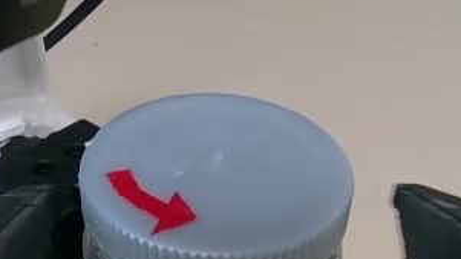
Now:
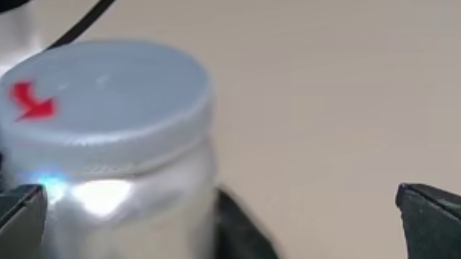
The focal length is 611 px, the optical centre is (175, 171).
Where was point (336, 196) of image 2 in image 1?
[369, 245]
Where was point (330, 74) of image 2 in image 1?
[358, 94]
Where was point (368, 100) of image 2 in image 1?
[402, 127]
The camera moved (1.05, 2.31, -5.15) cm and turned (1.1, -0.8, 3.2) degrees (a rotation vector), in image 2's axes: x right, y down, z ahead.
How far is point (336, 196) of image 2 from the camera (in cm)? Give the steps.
Match in image 1: (369, 245)
Lens distortion: small
Corrected for the turn = (369, 245) rotated by (-1.1, 0.8, -3.2) degrees = (383, 246)
Parallax in y = 246 - 196 = 50 px
Pixels from centre = 246 - 171 = 75 px
Depth = (focal length * move down - pixels from centre * move ahead) / parallax = (611 * 2.31 - 75 * (-5.15)) / 50 = (1411.41 - (-386.25)) / 50 = 1797.66 / 50 = 36.0 cm
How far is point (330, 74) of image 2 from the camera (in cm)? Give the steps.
Match in image 1: (358, 94)
Lens distortion: small
Corrected for the turn = (358, 94) rotated by (-1.1, 0.8, -3.2) degrees = (363, 95)
Parallax in x = 363 - 330 = 33 px
Pixels from centre = 363 - 175 = 188 px
Depth = (focal length * move right - pixels from centre * move ahead) / parallax = (611 * 1.05 - 188 * (-5.15)) / 33 = (641.55 - (-968.2)) / 33 = 1609.75 / 33 = 48.8 cm
